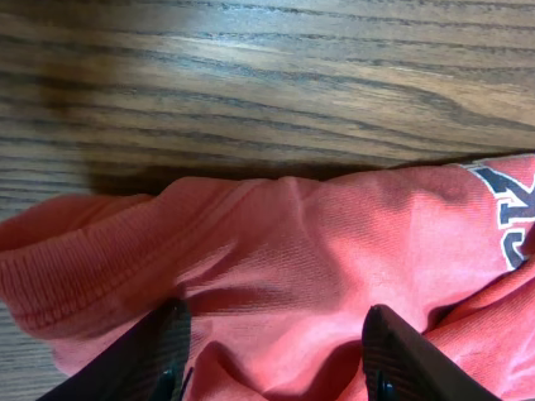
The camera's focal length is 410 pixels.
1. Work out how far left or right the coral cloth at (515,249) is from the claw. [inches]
3 in right to line up with the coral cloth at (515,249).
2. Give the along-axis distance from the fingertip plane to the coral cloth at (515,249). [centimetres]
Roughly 5 cm ahead of the tips.
